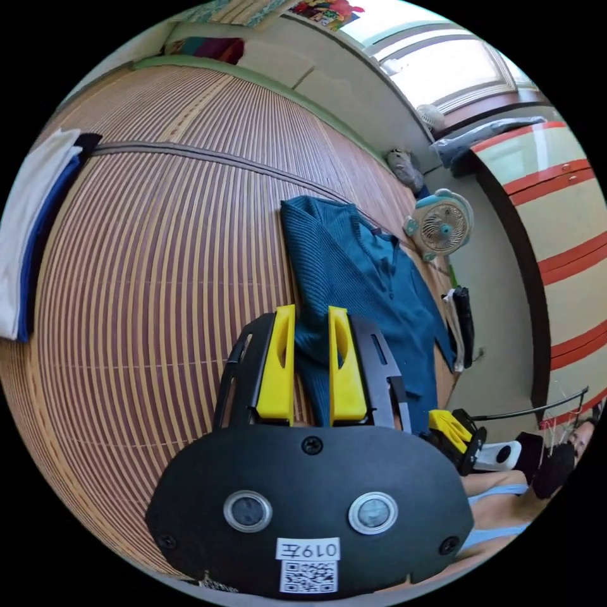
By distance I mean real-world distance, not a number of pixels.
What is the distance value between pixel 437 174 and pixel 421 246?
1.42 m

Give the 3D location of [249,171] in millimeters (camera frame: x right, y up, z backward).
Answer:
(-104, 252, -260)

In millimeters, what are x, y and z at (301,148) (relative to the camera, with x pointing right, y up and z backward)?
(-13, 456, -386)

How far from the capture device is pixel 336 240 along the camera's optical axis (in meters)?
0.33

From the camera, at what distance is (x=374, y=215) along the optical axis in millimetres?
523

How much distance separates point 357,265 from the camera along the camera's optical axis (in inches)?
13.95

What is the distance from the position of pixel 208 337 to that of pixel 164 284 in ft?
0.25

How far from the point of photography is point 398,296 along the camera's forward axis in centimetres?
46.4

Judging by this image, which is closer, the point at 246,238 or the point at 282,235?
the point at 246,238

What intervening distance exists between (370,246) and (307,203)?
20.4cm

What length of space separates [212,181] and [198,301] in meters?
0.19

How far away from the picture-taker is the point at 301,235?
261mm

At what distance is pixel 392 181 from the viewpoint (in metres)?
0.96

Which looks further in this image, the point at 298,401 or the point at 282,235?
the point at 282,235

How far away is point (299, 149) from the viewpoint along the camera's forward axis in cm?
37.6

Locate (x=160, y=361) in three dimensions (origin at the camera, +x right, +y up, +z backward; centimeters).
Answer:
(-14.6, -5.3, -13.9)

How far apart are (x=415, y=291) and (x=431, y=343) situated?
19.2cm

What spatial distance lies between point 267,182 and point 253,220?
10.8 centimetres

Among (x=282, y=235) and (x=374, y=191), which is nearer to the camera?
(x=282, y=235)

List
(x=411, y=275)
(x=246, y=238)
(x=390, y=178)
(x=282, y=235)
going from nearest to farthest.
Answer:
(x=246, y=238)
(x=282, y=235)
(x=411, y=275)
(x=390, y=178)

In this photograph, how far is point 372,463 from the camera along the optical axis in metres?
0.04

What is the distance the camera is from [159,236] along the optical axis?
15.9cm

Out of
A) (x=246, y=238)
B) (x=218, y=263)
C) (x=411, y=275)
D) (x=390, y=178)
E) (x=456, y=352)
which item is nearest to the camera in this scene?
(x=218, y=263)
